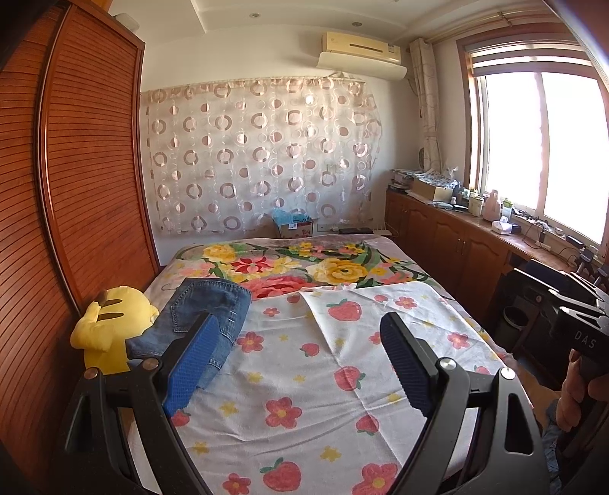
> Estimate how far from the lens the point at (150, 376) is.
It's about 0.07 metres away.
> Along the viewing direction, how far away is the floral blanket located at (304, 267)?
Depth: 1.28 metres.
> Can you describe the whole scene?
This is a bedroom with a bed covered in flowery and strawberry-print fabric, with folded denim and a yellow plush toy on the left. A slatted wooden wardrobe stands on the left, and a long wooden cabinet with items on top runs under a bright window on the right. A patterned curtain hangs on the back wall, with an air conditioner above and to the right of it.
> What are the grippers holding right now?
Nothing, they look empty.
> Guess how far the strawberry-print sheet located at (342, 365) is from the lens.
The strawberry-print sheet located at (342, 365) sits about 0.37 metres away.
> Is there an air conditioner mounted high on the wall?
Yes, there is.
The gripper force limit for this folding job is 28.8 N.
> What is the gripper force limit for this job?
The gripper force limit is 28.8 N.
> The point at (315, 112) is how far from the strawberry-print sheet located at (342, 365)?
They're about 2.09 metres apart.
